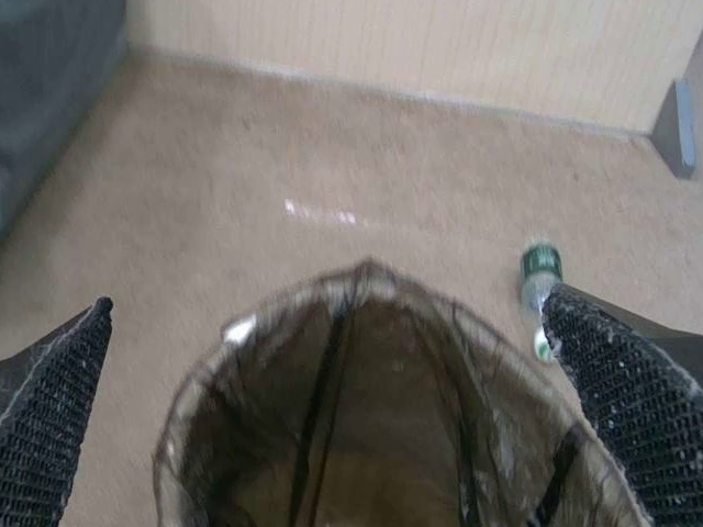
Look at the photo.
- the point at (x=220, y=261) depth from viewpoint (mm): 710
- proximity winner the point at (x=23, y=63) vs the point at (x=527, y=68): point at (x=23, y=63)
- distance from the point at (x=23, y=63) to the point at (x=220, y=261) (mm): 298
